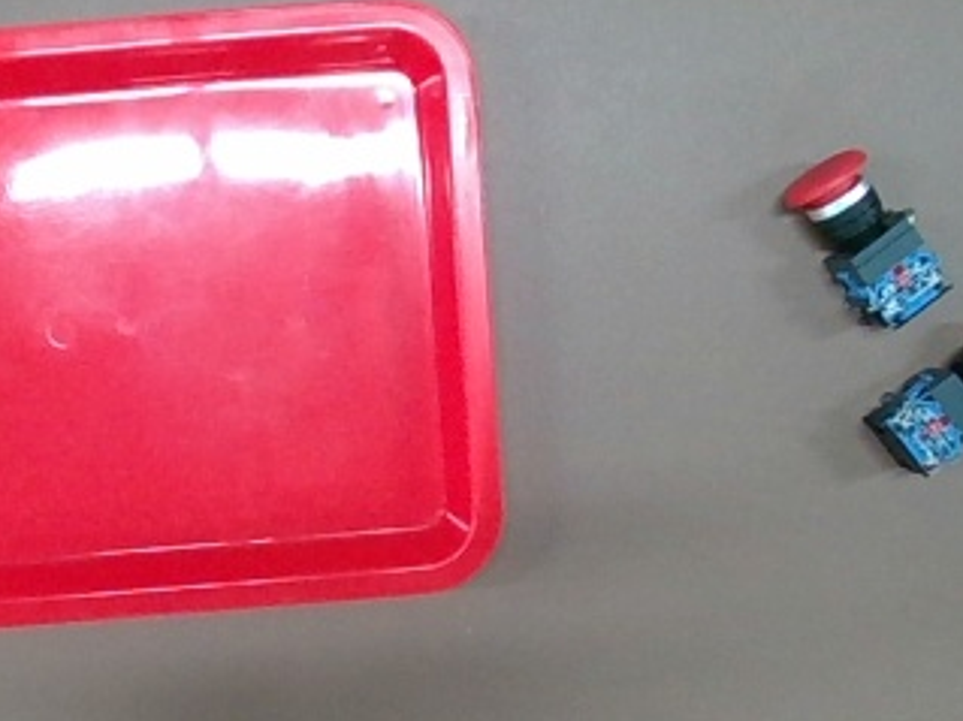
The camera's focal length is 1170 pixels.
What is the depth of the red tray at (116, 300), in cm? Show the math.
Real size ≈ 26.0 cm
Edges: (89, 25), (135, 611)
Apparent size = √((135 − 89)² + (611 − 25)²) = 588 px
Depth = focal length × real size / apparent size = 1170 × 26.0 / 588 = 51.7 cm
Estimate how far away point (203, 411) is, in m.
0.553
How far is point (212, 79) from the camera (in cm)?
53.2
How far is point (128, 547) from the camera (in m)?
0.561
